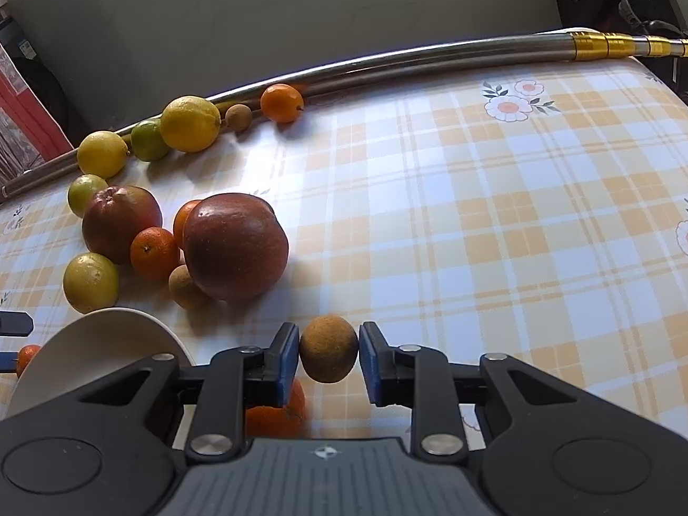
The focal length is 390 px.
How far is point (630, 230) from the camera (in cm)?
18.5
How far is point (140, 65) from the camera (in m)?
1.357
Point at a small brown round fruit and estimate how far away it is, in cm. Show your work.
Pixel: (329, 339)
Endpoints: (328, 315), (328, 383)
Size in the image = 383 - 315 = 68 px
Real size ≈ 2.5 cm
Depth = focal length × real size / size in the image = 390 × 2.5 / 68 = 14.3 cm
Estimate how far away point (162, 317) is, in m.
0.252
